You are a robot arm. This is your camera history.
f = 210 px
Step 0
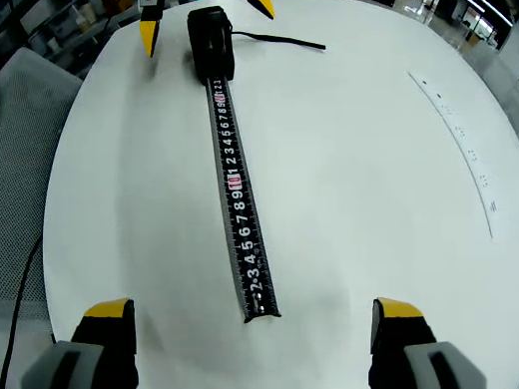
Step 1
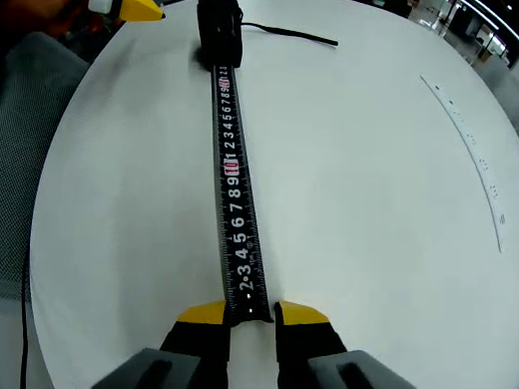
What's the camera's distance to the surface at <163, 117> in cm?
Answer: 18.1 cm
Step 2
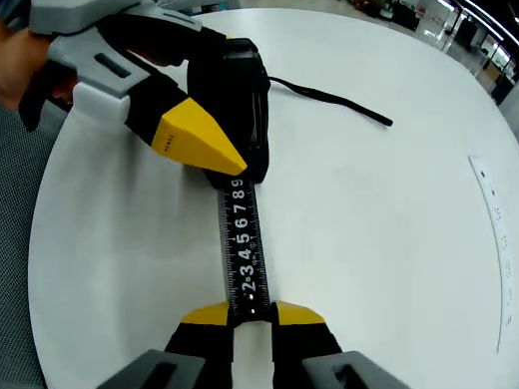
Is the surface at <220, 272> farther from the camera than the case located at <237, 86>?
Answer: yes
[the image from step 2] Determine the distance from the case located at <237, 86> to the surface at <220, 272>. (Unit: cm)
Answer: 11.2 cm
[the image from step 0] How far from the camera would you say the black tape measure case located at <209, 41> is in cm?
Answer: 17.2 cm
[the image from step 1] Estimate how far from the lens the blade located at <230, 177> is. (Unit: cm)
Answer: 14.6 cm
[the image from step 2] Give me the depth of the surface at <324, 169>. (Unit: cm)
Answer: 16.2 cm
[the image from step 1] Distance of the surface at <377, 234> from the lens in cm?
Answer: 14.0 cm
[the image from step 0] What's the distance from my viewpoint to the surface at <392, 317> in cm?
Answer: 7.3 cm
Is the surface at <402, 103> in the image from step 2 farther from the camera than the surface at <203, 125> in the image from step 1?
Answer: yes
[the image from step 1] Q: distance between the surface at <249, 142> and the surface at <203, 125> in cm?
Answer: 4.6 cm
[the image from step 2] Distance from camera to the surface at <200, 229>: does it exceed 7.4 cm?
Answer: yes
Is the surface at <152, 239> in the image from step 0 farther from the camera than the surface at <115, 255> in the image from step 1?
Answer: yes
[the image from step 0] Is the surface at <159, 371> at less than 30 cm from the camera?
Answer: yes
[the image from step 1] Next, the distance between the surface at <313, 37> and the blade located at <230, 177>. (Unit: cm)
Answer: 25.6 cm
